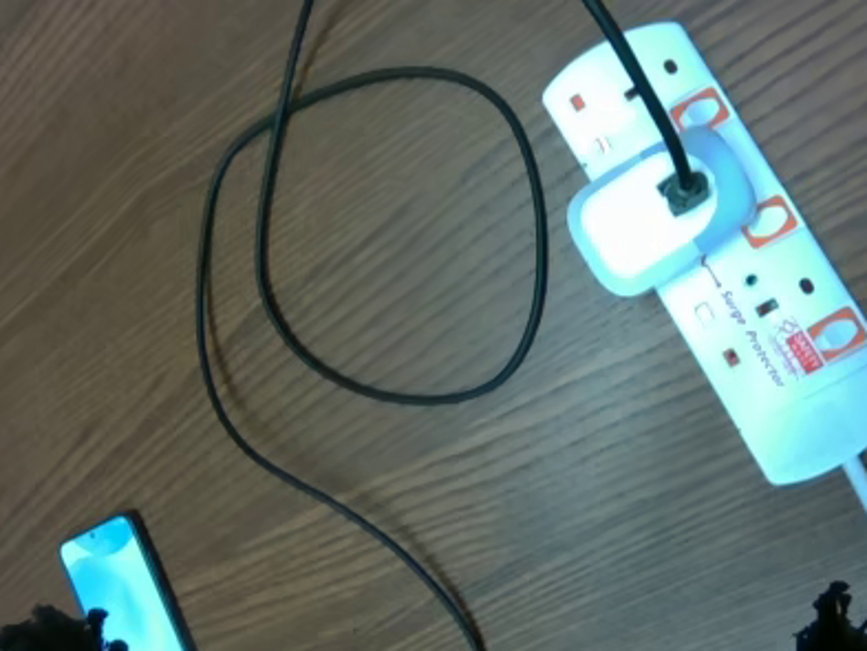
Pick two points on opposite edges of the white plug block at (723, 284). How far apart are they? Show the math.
True size ≈ 20.5 cm
Endpoints: (581, 58), (837, 465)
Size in the image = √((837 - 581)² + (465 - 58)²) = 481 px
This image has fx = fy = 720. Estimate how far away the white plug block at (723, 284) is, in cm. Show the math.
Depth = focal length × true size / size in the image = 720 × 20.5 / 481 = 30.7 cm
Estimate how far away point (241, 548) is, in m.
0.441
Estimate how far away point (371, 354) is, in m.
0.394
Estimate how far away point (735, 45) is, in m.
0.313
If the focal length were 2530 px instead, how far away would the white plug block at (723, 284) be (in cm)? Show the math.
Depth = focal length × true size / size in the image = 2530 × 20.5 / 481 = 107.8 cm
